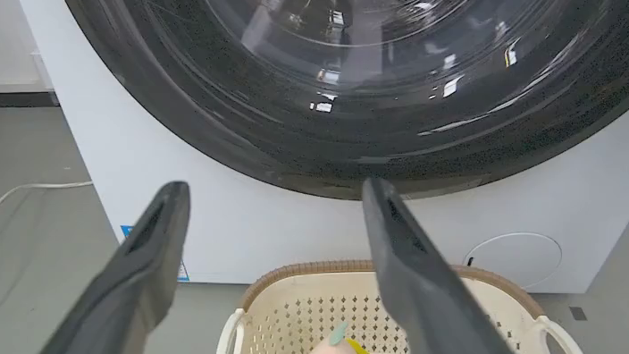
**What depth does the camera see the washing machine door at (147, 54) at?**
About 350 mm

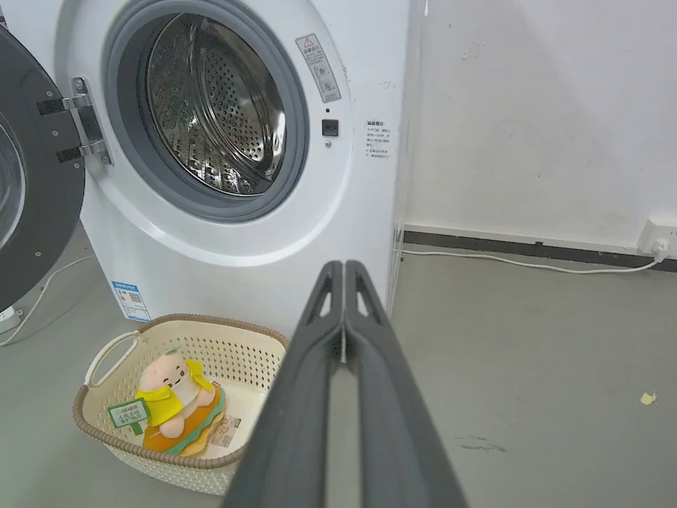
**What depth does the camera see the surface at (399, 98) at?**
About 409 mm

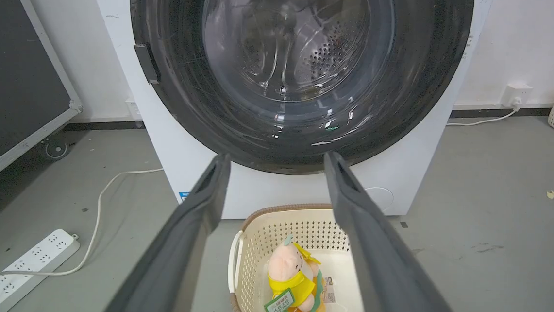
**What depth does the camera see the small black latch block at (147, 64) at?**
About 365 mm

